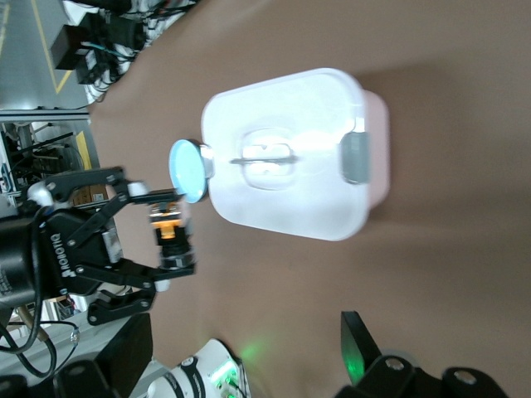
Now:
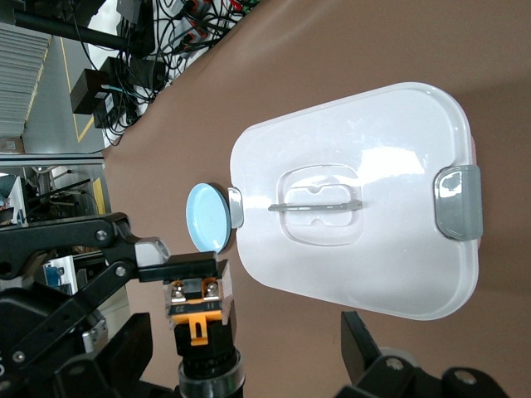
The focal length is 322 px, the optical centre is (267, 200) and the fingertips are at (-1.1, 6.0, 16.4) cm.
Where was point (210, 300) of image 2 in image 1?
[172, 214]
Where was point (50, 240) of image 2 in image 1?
[81, 181]
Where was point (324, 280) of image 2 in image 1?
[272, 215]
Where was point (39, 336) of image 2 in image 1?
[81, 232]
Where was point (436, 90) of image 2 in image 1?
[342, 75]
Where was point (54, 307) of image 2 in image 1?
[86, 218]
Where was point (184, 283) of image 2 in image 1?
[158, 205]
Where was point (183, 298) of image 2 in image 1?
[158, 213]
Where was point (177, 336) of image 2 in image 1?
[157, 234]
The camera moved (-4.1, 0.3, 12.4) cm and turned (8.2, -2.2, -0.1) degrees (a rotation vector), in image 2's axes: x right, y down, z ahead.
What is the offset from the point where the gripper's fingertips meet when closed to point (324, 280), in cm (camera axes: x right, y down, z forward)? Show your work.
Same point in image 1: (272, 215)
Lens distortion: small
Corrected for the turn = (272, 215) rotated by (-8.2, 2.2, 0.1) degrees = (285, 262)
Disparity in x = 285 − 324 = -39 px
Pixels from centre = 285 − 267 = 18 px
Depth = (focal length × move right − pixels from centre × move ahead) ÷ disparity = (322 × (-4.1) − 18 × 12.4) ÷ (-39) = (-1320.2 − 223.2) ÷ (-39) = -1543.4 ÷ (-39) = 39.6 cm
Right of the camera = (x − centre x) × depth ÷ focal length = (324 − 267) × 39.6 ÷ 322 = 7.0 cm
Down from the camera = (y − centre y) × depth ÷ focal length = (280 − 200) × 39.6 ÷ 322 = 9.8 cm
From the fingertips = (right, down, depth) − fingertips = (7.0, 9.8, 39.6) − (-1.1, 6.0, 16.4) = (8.1, 3.8, 23.2) cm
Would closing now pinch that exact spot? no
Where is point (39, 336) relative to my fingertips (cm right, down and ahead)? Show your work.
Same point in image 1: (81, 232)
Lens distortion: small
Corrected for the turn = (81, 232) rotated by (-8.2, 2.2, 0.1) degrees = (93, 278)
Disparity in y = 278 − 336 = -58 px
Pixels from centre = 278 − 200 = 78 px
Depth = (focal length × move down − pixels from centre × move ahead) ÷ disparity = (322 × 0.3 − 78 × 12.4) ÷ (-58) = (96.6 − 967.2) ÷ (-58) = -870.6 ÷ (-58) = 15.0 cm
Right of the camera ≈ -10.8 cm
Down from the camera ≈ 6.4 cm
From the fingertips = (right, down, depth) − fingertips = (-10.8, 6.4, 15.0) − (-1.1, 6.0, 16.4) = (-9.7, 0.4, -1.4) cm
Would closing now pinch that exact spot? no
